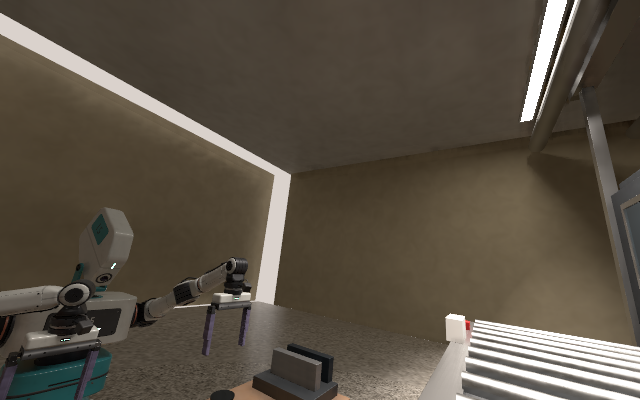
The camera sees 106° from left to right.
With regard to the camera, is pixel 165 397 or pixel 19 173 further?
pixel 19 173

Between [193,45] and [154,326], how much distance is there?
4.908 metres

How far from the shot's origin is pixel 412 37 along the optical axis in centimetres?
342.4

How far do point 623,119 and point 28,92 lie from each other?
10942 millimetres

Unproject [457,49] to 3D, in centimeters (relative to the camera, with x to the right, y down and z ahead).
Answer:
(199.2, -218.1, 353.6)

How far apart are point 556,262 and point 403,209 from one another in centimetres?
306.5

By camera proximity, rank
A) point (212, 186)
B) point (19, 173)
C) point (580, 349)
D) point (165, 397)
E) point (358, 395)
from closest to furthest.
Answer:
1. point (580, 349)
2. point (165, 397)
3. point (358, 395)
4. point (19, 173)
5. point (212, 186)

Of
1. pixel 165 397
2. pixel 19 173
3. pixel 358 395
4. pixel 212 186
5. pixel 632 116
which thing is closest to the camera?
pixel 165 397

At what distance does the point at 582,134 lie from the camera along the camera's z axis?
16.139ft

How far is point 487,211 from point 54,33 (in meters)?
8.684

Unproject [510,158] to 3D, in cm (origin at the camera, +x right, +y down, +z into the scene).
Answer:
(427.3, -93.1, 547.3)

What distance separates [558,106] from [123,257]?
17.210 feet

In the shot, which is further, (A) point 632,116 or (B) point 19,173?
(A) point 632,116

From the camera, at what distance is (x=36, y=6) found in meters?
3.521

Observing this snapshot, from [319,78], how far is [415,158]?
3644 millimetres

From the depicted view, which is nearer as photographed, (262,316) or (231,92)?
(231,92)

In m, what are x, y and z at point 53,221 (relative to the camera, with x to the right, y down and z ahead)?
(-4.931, 0.398, 4.514)

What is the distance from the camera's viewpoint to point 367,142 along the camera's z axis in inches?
249.71

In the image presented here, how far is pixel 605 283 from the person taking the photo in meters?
4.221

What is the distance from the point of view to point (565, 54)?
2.817 metres

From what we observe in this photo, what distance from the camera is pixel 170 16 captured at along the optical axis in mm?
3470

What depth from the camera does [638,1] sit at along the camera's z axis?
7.329 ft

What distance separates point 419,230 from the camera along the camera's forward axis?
6.100 metres
